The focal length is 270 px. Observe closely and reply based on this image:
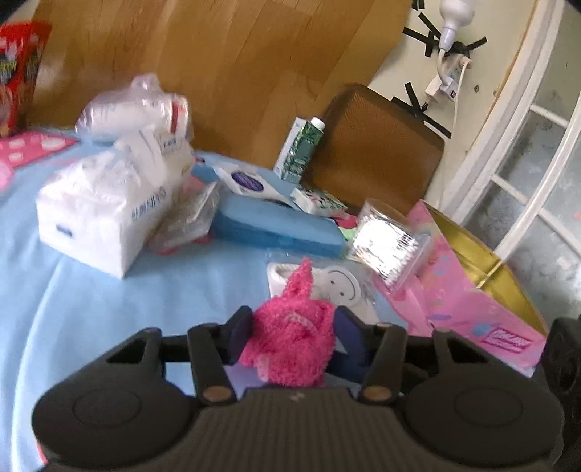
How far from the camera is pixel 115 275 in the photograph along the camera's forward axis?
15.3cm

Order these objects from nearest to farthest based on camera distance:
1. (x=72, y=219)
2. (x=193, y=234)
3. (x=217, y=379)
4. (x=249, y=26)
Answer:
(x=217, y=379) < (x=72, y=219) < (x=193, y=234) < (x=249, y=26)

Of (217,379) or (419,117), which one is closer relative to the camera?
(217,379)

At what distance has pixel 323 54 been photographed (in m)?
0.405

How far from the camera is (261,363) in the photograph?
0.426 feet

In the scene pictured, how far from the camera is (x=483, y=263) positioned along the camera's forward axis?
53.6cm

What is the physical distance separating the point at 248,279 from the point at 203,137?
0.361 metres

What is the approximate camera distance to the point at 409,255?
0.283 metres

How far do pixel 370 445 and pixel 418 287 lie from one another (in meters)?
0.328

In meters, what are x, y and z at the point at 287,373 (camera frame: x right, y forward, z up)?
(-0.005, 0.119, -0.060)

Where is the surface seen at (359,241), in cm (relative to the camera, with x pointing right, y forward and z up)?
(7.1, 30.3, 0.6)

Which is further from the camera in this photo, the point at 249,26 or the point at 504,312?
the point at 249,26

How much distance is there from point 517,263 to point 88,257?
2.508ft

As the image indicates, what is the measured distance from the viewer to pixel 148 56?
0.331 m

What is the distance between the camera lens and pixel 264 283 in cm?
22.0

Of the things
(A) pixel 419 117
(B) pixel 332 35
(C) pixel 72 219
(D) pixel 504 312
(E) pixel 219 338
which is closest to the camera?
(E) pixel 219 338

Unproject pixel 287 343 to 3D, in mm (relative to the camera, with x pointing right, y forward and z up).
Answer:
(-5, 134, -50)

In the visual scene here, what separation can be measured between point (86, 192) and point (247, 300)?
5.38 inches

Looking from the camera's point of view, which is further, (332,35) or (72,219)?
(332,35)

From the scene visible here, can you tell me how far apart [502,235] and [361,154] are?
0.440 metres

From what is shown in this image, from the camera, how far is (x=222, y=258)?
0.727 feet

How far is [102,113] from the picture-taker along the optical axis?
26.4 centimetres

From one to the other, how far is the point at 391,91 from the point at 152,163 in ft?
1.709
